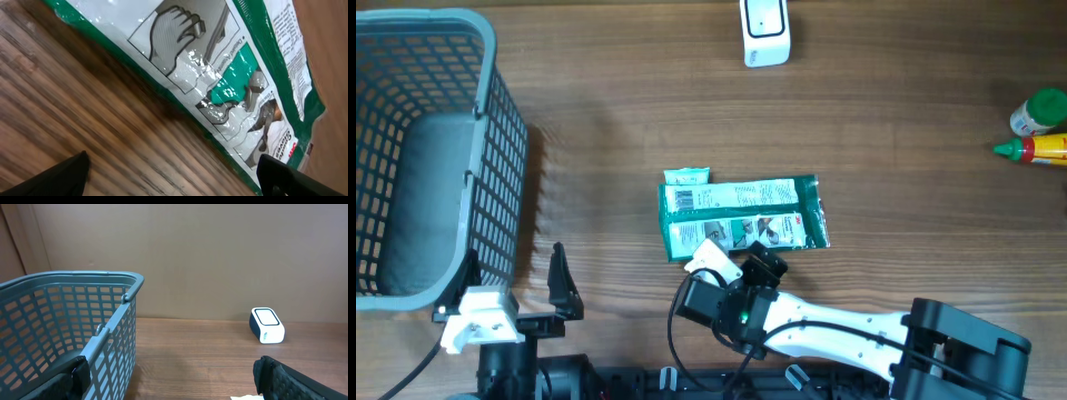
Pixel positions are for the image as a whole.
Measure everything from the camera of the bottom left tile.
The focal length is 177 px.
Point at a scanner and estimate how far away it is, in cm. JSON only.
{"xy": [267, 325], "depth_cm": 62.3}
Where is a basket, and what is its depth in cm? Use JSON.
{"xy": [108, 329], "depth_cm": 22.0}
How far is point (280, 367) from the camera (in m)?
0.078
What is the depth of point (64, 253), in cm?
70.2
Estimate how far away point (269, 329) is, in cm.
61.1
